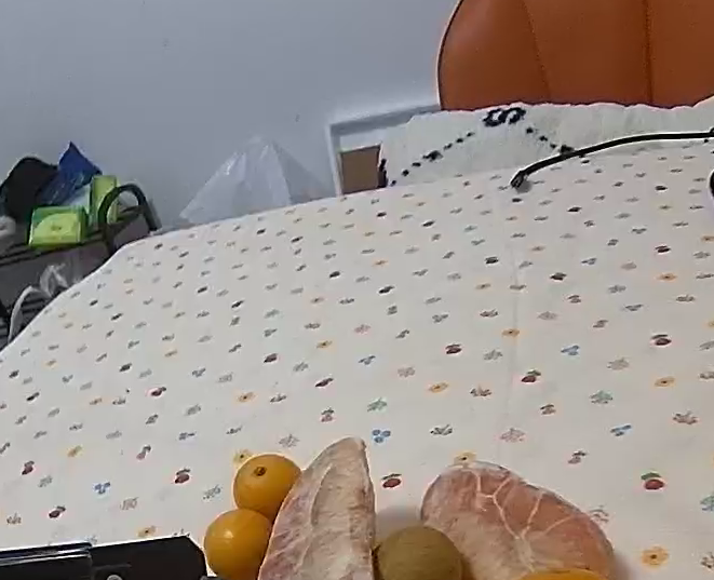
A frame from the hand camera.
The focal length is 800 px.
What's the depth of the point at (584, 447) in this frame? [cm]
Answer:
26.1 cm
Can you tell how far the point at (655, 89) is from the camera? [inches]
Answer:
34.8 in
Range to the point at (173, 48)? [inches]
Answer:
71.8 in
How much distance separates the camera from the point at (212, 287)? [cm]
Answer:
48.7 cm
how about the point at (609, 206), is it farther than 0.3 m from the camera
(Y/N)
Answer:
Y
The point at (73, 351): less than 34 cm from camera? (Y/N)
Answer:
N
